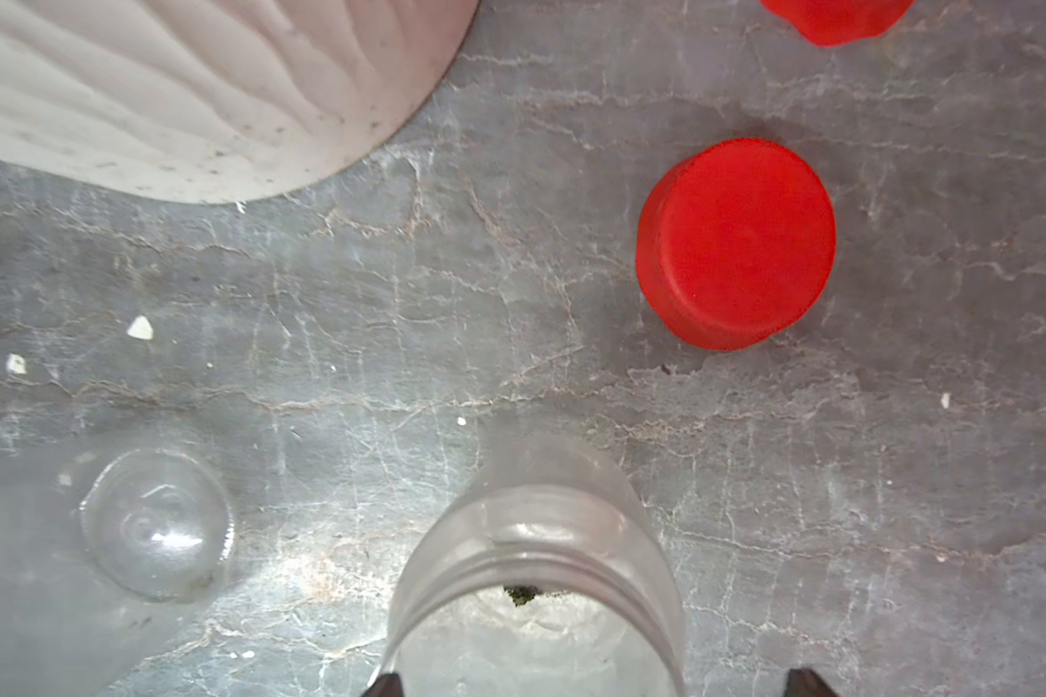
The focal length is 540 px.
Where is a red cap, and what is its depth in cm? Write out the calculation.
Position in the image: (734, 232)
Opposite edges: (691, 158), (780, 329)
Apparent size = sqrt((780 - 691)^2 + (329 - 158)^2) = 193 px
Physical size ≈ 6.3 cm
Distance = focal length * physical size / apparent size = 540 * 6.3 / 193 = 17.6 cm
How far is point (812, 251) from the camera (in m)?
0.187
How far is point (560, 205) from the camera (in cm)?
21.1
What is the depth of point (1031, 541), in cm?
23.6
